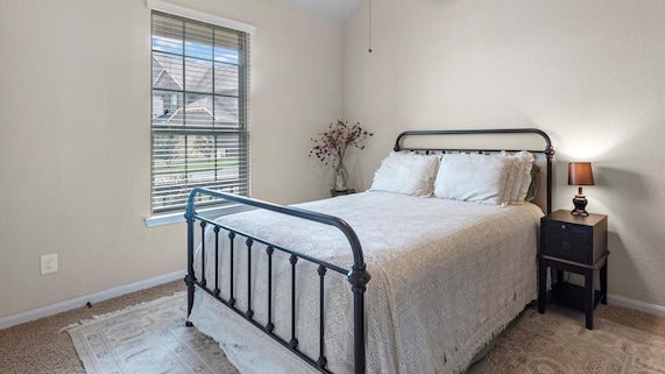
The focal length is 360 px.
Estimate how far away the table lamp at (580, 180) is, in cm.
251.0
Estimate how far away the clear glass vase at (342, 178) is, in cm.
419.5
